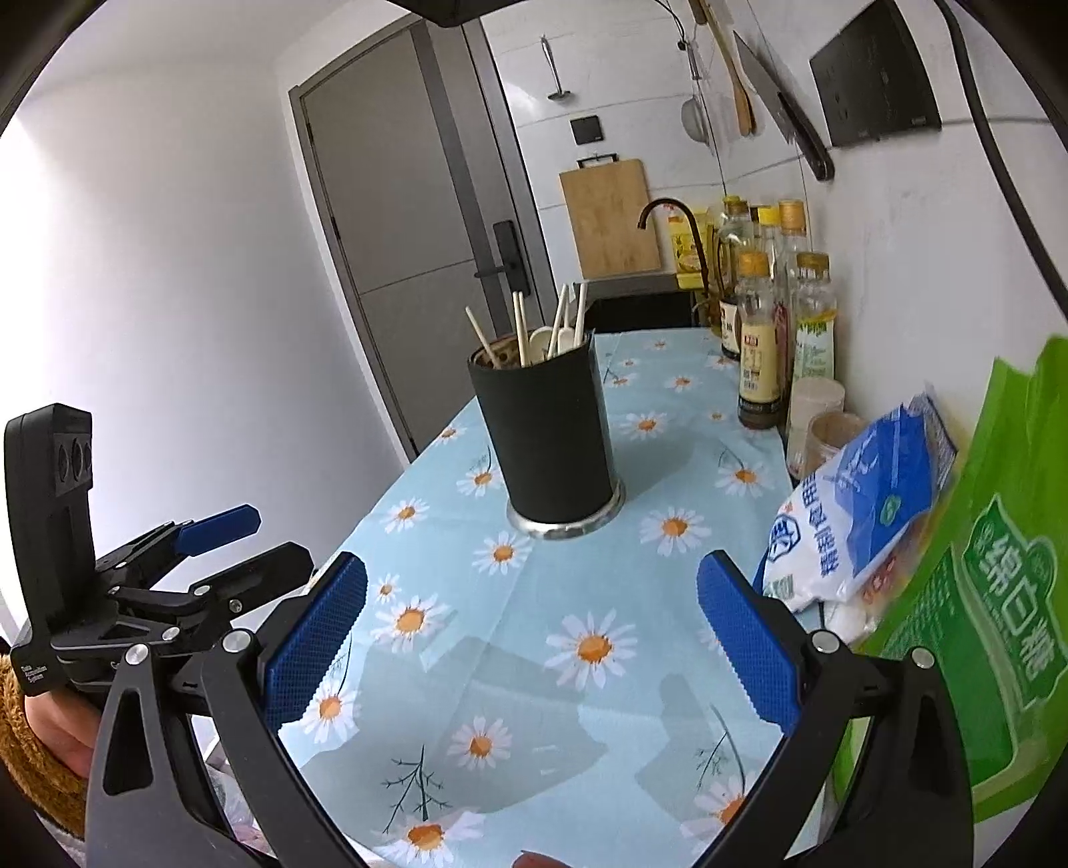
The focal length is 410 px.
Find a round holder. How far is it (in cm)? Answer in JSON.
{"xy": [547, 423], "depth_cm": 31.6}
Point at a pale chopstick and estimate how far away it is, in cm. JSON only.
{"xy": [580, 318], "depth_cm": 34.0}
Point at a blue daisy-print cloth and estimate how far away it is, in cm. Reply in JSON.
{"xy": [513, 694], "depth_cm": 23.8}
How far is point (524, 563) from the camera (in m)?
0.35
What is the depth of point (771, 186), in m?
0.46
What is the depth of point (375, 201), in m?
1.32
